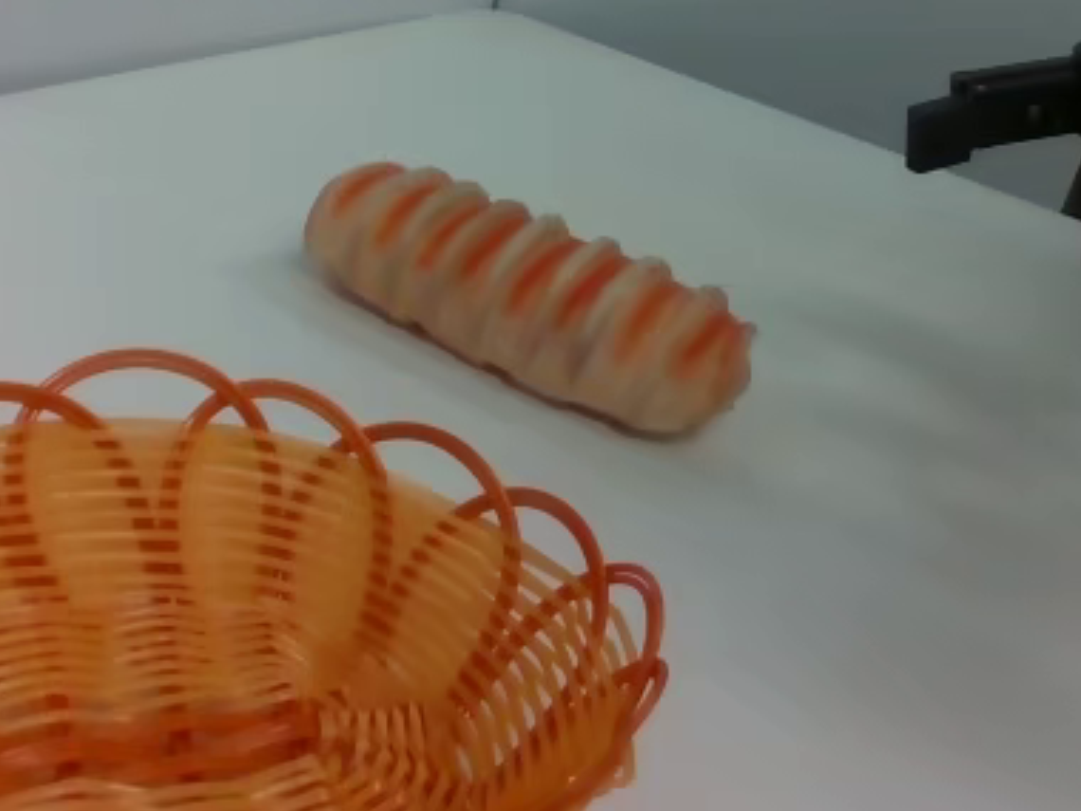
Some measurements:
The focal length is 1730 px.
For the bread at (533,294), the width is 5.2 cm.
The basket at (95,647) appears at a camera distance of 32.4 cm.
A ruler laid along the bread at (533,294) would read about 13.9 cm.
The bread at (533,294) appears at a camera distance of 49.3 cm.
